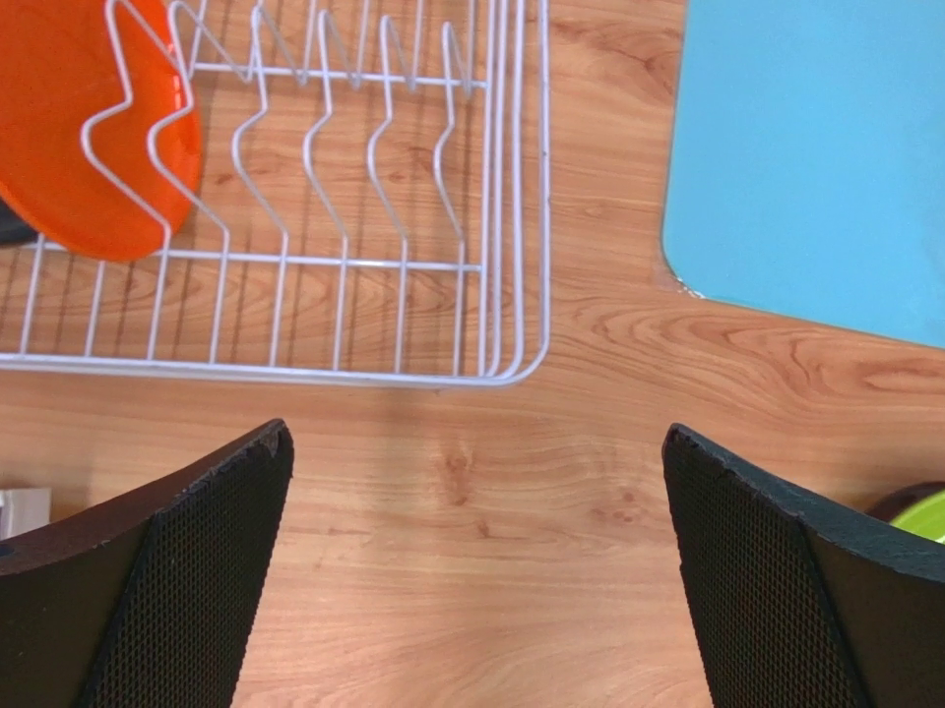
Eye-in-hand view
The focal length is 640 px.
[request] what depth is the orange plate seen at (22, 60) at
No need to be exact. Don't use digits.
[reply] ten inches
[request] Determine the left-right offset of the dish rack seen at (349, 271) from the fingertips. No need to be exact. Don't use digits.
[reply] left three inches
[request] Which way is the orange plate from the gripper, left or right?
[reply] left
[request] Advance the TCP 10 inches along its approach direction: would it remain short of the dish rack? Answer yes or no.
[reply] no
